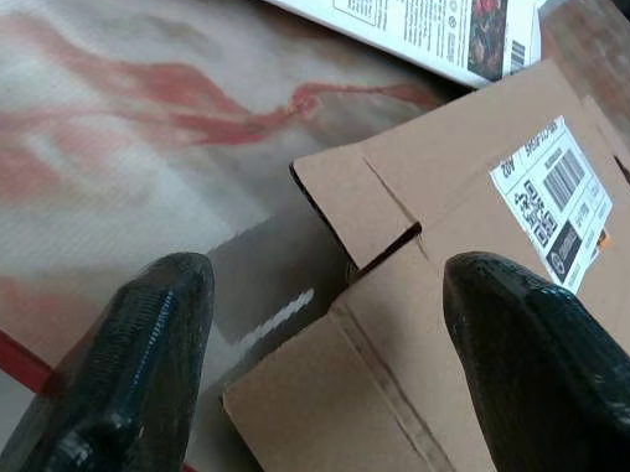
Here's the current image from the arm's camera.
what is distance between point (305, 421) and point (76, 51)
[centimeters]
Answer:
9.8 cm
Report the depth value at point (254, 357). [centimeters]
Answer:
11.1 cm
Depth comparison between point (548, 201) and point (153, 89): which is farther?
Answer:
point (548, 201)
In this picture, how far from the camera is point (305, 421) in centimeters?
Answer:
10.1 cm
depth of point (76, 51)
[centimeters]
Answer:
11.5 cm
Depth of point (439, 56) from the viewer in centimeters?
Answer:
20.1 cm
